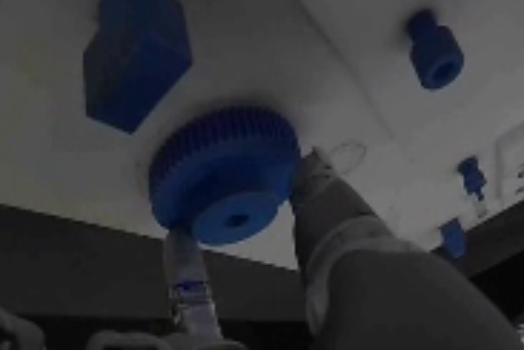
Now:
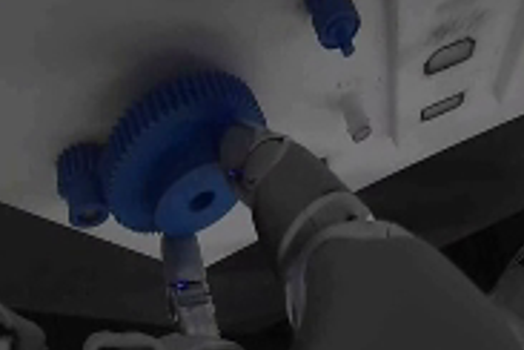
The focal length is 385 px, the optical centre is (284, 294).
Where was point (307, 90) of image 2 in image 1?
[453, 195]
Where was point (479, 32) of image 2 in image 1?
out of view
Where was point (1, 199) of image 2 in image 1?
[287, 267]
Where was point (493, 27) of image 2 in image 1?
out of view
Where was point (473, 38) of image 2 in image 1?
out of view
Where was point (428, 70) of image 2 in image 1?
[520, 176]
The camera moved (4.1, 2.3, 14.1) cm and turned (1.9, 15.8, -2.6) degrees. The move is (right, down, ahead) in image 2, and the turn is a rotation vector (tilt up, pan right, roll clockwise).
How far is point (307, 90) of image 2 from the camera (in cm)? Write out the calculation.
In image 1: (453, 195)
Lens distortion: too large to triangulate
Depth ≈ 15.2 cm
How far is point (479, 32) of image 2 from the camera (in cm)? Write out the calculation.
In image 1: out of view, so can't triangulate
Depth ≈ 13.5 cm
